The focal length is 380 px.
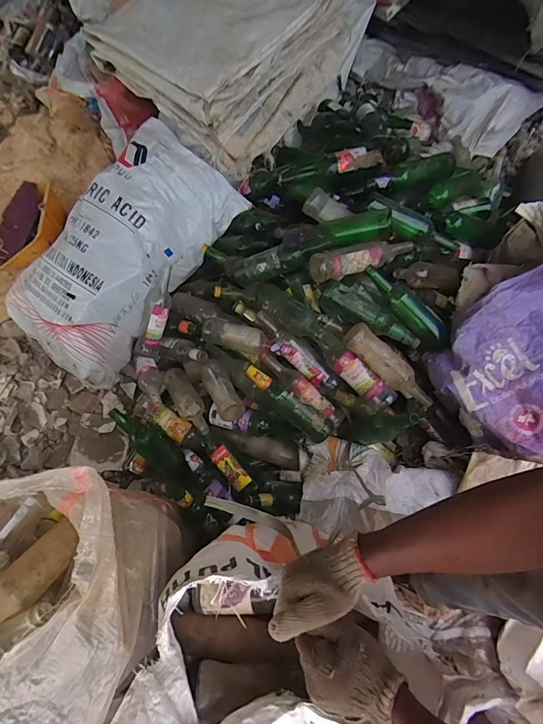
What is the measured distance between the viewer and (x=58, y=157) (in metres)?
1.470

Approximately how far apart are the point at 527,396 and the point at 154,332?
0.951 meters

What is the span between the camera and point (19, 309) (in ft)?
3.560

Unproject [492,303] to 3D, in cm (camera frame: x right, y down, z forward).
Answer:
(49.9, -12.7, 91.4)

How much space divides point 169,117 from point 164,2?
30.2 cm

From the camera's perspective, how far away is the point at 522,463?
0.864 metres

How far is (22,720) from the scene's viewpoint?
0.413m

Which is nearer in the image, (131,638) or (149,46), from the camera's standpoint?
(131,638)

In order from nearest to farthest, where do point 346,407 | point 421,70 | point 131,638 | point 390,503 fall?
point 131,638 < point 390,503 < point 346,407 < point 421,70

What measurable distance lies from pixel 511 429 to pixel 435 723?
26.24 inches

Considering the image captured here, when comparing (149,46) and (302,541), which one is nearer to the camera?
(302,541)

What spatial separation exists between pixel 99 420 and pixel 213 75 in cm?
99.2

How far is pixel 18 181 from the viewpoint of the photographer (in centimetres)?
140.4

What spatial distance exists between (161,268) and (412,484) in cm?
87.0

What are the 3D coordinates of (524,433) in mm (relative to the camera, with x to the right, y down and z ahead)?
(554, 162, 867)

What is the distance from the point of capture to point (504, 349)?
3.010 ft

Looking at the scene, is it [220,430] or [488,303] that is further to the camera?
[220,430]

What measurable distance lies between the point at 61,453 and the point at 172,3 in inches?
51.27

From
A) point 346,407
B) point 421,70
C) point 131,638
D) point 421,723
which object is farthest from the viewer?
point 421,70

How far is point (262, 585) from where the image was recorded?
49.6cm

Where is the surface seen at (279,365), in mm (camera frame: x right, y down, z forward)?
(19, 14, 1034)

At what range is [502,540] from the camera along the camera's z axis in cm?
37.8

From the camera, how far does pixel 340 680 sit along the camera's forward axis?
1.266ft
